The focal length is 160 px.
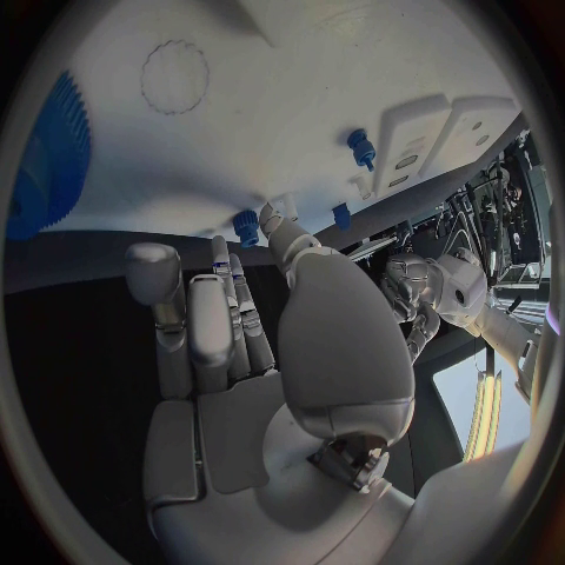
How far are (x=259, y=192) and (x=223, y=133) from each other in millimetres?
58

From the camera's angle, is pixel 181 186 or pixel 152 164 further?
pixel 181 186

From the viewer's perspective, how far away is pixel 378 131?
0.080m

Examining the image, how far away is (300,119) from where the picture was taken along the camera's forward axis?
6.7 centimetres

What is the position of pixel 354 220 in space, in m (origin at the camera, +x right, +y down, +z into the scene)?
(0.157, -0.101, 0.293)

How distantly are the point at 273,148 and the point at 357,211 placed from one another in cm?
20.4

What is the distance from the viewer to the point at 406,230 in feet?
3.242

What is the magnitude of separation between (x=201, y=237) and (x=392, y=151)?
0.182 m

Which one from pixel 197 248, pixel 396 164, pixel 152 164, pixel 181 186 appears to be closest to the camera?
pixel 152 164

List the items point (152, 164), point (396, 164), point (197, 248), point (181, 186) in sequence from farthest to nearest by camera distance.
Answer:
point (197, 248) → point (396, 164) → point (181, 186) → point (152, 164)

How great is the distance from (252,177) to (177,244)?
0.304 ft

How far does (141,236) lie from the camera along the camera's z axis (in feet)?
0.312

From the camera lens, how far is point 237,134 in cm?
6.5

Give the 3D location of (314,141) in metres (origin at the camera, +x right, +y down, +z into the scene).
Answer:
(0.023, -0.072, 0.084)

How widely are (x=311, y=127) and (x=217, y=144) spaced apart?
53 mm

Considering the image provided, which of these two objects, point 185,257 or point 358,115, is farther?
point 185,257

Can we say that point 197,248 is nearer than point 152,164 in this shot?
No

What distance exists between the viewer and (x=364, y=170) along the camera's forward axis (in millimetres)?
126

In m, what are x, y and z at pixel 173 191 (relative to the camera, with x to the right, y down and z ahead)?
(-0.063, -0.044, 0.078)

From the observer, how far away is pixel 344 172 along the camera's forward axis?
0.125 m

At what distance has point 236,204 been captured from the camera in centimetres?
11.9

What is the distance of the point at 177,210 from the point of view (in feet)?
0.308

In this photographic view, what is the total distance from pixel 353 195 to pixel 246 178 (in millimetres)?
144
